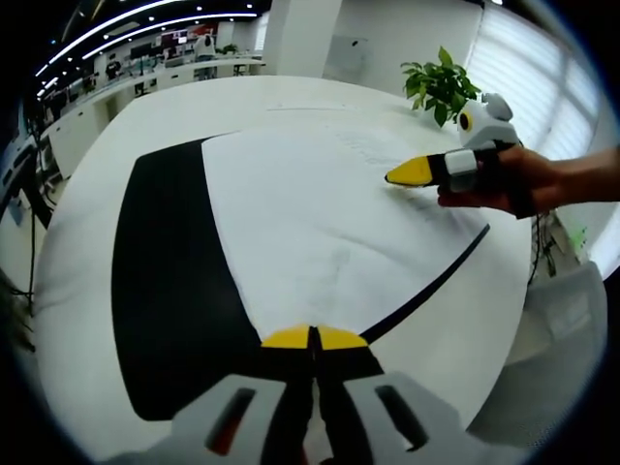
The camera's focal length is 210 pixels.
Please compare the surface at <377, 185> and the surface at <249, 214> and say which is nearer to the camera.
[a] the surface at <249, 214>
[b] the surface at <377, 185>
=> [a]
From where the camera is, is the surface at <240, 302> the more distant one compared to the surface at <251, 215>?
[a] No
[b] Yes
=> [a]
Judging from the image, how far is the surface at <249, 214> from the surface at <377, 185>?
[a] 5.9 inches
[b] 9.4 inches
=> [a]
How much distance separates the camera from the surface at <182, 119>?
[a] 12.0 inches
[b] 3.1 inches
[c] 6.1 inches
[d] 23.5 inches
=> [a]
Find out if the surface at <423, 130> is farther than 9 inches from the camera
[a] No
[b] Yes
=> [b]
